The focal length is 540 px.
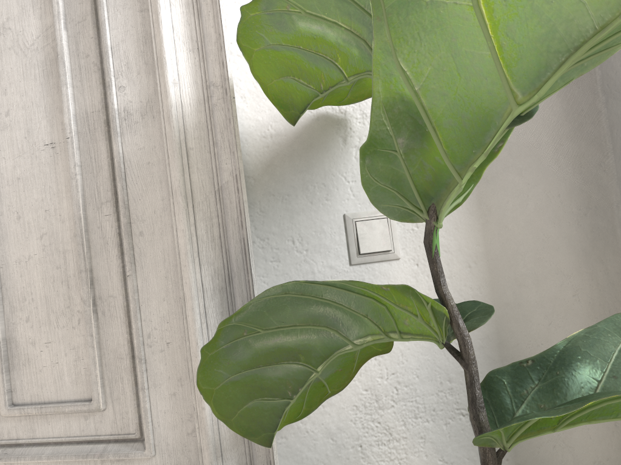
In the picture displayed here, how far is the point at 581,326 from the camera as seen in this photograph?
0.88 metres

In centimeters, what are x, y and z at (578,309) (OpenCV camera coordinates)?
(44, 12, 88)

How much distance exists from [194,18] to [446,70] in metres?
0.54

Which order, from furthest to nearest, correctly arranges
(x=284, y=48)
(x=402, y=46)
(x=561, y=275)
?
(x=561, y=275) > (x=284, y=48) > (x=402, y=46)

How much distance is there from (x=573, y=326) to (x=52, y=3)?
39.4 inches

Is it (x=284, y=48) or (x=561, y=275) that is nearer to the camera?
(x=284, y=48)

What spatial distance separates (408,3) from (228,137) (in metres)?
0.45

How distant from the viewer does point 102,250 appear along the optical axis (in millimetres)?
860

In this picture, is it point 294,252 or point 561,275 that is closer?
point 294,252

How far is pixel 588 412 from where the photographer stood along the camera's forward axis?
0.41m

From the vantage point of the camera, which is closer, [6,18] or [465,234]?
[465,234]

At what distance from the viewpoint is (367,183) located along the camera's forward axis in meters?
0.49

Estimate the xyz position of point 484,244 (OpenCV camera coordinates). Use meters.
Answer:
(0.28, 0.01, 0.86)

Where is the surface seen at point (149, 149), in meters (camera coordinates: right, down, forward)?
(-0.25, -0.13, 0.82)

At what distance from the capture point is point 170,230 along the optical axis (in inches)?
31.8

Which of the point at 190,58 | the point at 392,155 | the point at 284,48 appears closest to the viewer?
the point at 392,155

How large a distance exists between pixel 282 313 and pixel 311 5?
0.34 metres

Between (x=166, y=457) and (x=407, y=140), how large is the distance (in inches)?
24.3

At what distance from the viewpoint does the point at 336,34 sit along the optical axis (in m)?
0.61

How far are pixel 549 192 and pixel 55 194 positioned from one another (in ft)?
2.67

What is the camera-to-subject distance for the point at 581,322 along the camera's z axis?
88 centimetres

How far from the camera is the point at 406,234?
845mm

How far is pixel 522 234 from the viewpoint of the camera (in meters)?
0.87
